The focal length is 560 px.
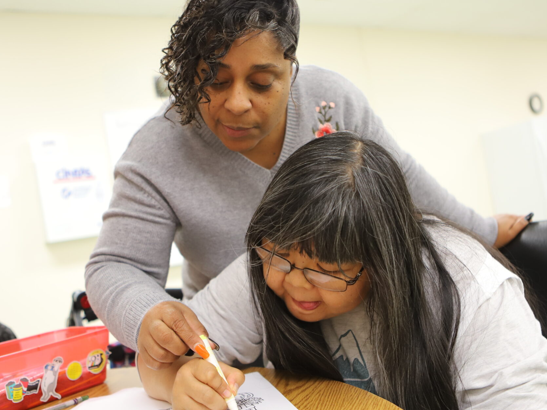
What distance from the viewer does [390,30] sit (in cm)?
520

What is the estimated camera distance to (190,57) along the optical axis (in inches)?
40.5

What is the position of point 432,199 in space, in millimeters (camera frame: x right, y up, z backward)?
(370, 13, -1299)

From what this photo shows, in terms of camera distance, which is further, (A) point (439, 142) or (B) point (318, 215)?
(A) point (439, 142)

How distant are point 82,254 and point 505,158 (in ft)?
13.2

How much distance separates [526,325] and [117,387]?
78cm

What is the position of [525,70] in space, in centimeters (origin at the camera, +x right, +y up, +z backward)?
(277, 148, -616)

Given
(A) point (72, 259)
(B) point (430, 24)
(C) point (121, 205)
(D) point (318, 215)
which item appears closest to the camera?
(D) point (318, 215)

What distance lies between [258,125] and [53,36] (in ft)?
10.2

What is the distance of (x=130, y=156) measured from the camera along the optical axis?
1.23 m

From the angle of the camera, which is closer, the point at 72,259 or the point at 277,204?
the point at 277,204

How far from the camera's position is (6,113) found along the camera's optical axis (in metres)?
3.48

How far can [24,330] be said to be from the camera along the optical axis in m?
3.38

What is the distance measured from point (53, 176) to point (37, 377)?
107 inches

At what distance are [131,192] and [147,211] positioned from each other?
0.05 meters

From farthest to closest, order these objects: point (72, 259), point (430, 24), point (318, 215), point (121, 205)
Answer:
1. point (430, 24)
2. point (72, 259)
3. point (121, 205)
4. point (318, 215)

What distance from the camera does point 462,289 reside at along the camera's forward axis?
85cm

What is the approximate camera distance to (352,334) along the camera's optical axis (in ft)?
3.26

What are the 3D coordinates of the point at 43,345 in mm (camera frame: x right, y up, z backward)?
(-468, -285, -1126)

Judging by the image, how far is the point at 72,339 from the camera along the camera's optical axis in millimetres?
1089

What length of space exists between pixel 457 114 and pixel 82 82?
357 centimetres

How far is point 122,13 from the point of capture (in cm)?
391

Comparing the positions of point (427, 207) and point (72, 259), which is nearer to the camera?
point (427, 207)
